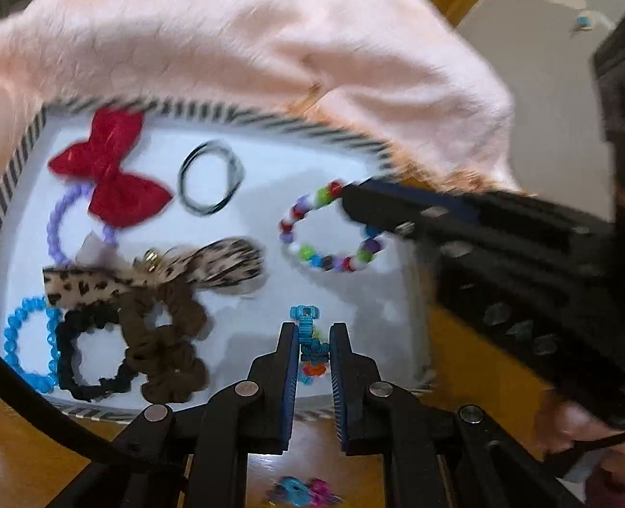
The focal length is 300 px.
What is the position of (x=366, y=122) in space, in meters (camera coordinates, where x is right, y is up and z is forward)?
(0.061, 0.150, 0.310)

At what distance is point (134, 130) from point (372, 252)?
201 mm

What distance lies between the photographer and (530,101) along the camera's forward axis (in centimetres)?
38.4

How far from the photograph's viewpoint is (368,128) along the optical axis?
1.024ft

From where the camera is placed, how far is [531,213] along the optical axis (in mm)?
102

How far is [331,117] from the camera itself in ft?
0.955

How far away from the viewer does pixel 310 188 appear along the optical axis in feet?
0.829

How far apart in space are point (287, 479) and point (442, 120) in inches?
14.77

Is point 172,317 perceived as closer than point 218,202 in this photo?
Yes

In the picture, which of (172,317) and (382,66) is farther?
(382,66)

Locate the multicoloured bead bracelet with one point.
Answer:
(332, 227)

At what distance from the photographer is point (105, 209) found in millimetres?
162

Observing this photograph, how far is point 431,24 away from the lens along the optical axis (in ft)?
0.911

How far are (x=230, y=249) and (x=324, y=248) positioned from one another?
0.097m

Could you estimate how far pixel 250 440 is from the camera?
0.208 ft

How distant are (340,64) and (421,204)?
0.234 m

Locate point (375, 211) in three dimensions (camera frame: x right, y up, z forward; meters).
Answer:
(0.026, 0.018, 0.120)

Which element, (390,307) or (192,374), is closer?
(192,374)
